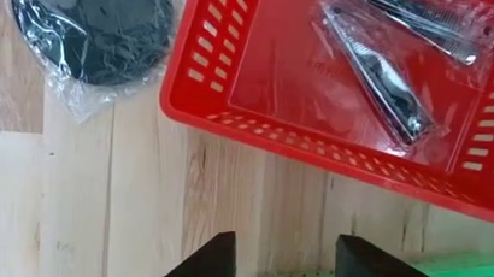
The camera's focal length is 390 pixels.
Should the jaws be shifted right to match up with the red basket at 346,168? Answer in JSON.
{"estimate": true}
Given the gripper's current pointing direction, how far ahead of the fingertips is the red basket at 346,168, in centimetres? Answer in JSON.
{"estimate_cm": 4.9}
